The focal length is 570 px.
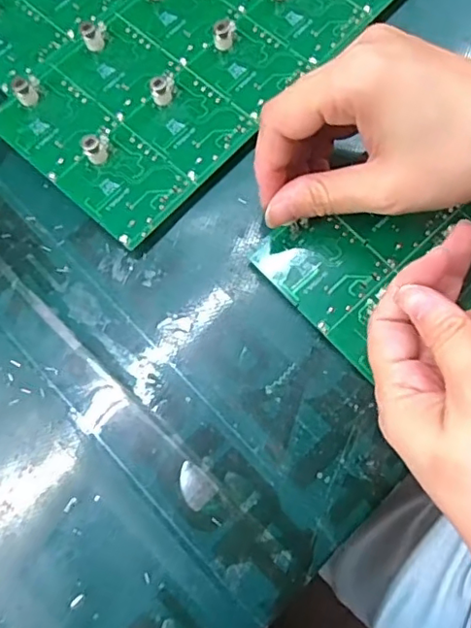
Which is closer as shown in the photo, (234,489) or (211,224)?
(234,489)

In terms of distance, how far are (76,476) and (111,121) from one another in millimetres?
172

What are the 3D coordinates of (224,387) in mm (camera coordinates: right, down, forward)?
(-4, 33, 260)

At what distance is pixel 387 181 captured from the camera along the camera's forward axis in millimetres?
223

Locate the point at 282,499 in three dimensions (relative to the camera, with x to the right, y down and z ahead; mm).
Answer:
(21, 79, 245)

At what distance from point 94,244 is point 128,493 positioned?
0.118 m

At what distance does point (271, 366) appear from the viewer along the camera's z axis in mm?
262

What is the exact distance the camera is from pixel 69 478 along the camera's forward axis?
0.255 metres

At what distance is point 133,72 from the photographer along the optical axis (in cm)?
30.2

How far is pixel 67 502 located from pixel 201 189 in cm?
15.5

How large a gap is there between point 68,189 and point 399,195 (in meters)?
0.161

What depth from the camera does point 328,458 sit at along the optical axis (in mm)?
247

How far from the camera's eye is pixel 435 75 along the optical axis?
0.209 m

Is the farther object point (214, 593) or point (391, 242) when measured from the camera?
point (391, 242)

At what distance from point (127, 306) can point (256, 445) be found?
3.50 inches

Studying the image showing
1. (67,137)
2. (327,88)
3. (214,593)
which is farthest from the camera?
(67,137)

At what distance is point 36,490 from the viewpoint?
0.255m

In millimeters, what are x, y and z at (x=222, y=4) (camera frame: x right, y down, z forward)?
(-6, -170, 310)

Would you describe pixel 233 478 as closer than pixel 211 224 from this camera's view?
Yes

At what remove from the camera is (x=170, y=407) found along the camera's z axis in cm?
25.9

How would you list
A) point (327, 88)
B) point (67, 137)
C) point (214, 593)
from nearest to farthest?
1. point (327, 88)
2. point (214, 593)
3. point (67, 137)

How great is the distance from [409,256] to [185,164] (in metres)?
0.119

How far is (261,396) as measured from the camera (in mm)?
257
